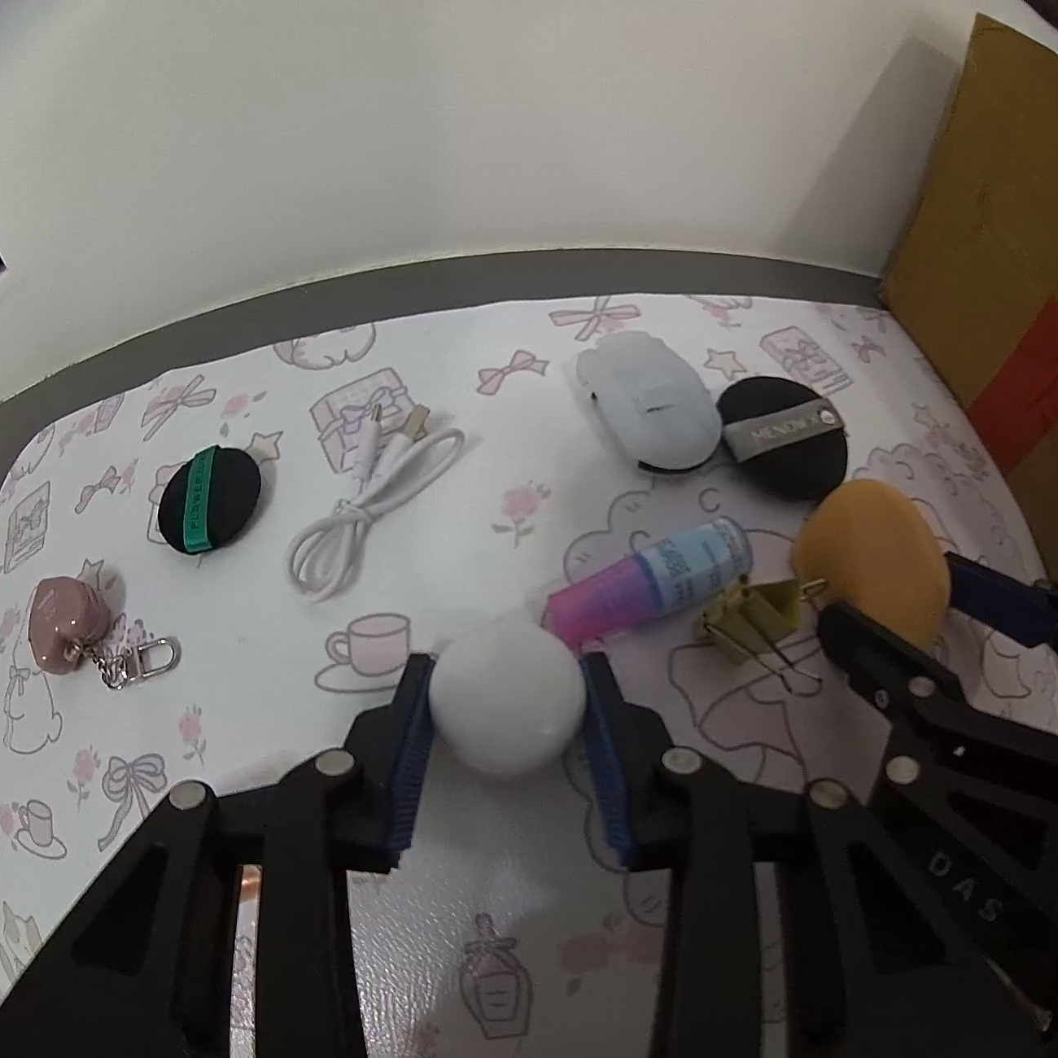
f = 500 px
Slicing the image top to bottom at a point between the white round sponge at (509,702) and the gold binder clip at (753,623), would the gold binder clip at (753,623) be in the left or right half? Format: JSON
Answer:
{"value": "right"}
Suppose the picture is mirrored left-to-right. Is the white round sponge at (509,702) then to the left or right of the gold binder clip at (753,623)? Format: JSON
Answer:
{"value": "right"}
